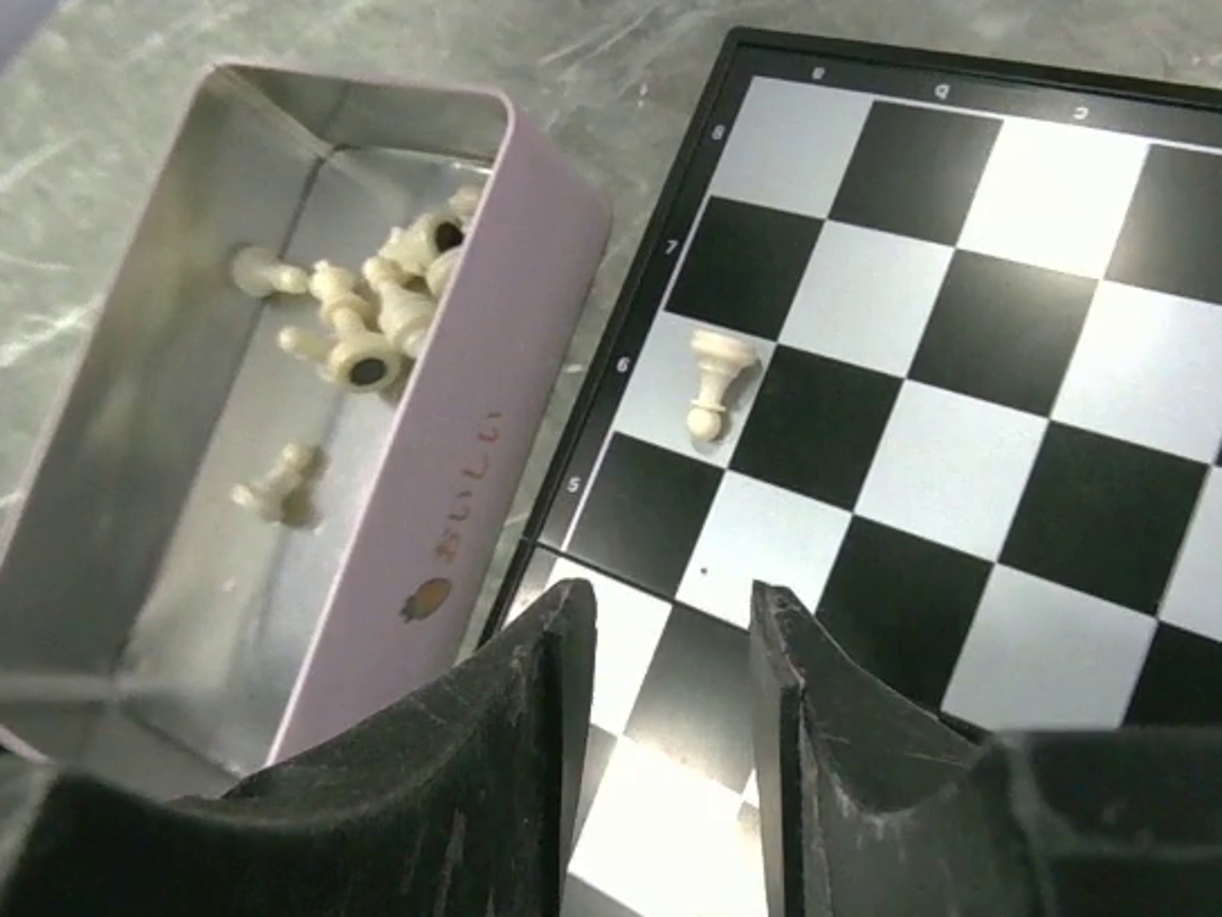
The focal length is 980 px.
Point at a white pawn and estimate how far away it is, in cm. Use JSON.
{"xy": [726, 353], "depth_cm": 22.9}
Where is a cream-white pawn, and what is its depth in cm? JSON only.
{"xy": [263, 495], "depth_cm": 27.8}
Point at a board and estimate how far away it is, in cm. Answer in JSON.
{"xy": [1175, 459], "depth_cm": 18.9}
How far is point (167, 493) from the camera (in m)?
0.30
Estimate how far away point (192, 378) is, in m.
0.29
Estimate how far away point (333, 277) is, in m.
0.28
